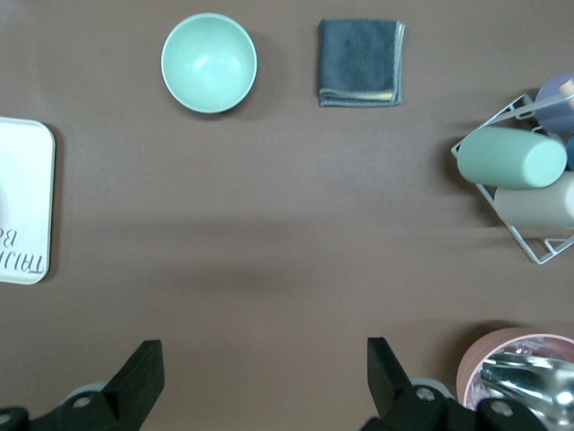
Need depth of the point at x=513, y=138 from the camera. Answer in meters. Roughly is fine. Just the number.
0.40
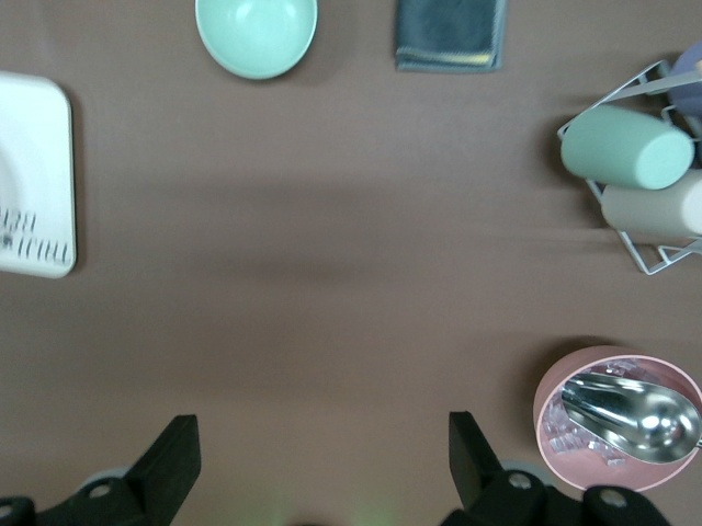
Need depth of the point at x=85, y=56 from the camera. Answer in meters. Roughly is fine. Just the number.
0.54
